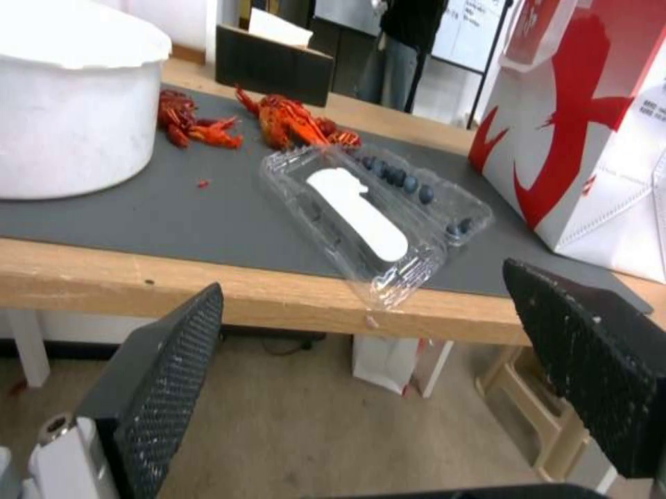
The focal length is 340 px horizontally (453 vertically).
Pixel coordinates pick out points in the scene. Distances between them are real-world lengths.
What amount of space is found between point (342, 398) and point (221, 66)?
88.7cm

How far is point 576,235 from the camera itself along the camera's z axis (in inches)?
17.42

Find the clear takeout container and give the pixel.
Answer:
(424, 202)

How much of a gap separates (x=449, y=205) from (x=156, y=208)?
329 mm

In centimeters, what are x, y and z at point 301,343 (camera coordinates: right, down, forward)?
(-10.6, 26.0, 131.0)

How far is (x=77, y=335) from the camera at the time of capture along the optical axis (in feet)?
3.369

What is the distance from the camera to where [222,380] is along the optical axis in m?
1.117

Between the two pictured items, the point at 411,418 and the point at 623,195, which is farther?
the point at 411,418

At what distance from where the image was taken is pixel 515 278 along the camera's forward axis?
0.113 m

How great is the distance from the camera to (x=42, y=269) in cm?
22.4

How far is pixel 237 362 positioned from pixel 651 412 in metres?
1.210

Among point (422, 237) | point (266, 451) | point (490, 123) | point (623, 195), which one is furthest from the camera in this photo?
point (266, 451)

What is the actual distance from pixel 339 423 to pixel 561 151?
2.929 ft

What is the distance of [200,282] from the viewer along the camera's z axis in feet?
0.830

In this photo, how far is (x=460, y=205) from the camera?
16.29 inches

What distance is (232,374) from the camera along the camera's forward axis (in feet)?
3.749

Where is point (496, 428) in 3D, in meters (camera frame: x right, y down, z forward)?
(0.640, 0.500, 1.274)

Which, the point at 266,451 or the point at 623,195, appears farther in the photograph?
the point at 266,451
